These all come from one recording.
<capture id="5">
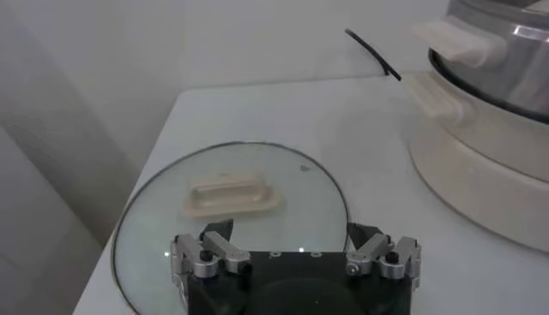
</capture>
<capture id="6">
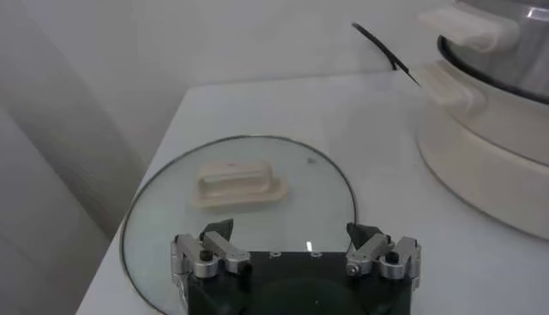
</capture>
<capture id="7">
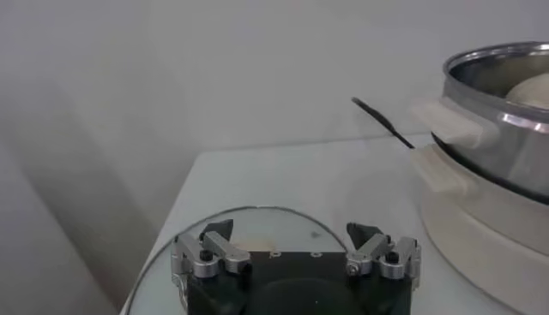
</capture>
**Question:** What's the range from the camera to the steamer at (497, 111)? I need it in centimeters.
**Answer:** approximately 23.8 cm

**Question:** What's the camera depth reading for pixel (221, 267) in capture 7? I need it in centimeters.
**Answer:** approximately 15.5 cm

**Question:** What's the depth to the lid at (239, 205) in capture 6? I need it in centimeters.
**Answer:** approximately 34.1 cm

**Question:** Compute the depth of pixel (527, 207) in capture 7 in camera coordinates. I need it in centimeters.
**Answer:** approximately 23.6 cm

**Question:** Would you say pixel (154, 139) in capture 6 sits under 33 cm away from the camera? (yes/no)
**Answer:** no

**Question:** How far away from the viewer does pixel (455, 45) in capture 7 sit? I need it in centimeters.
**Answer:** approximately 53.1 cm

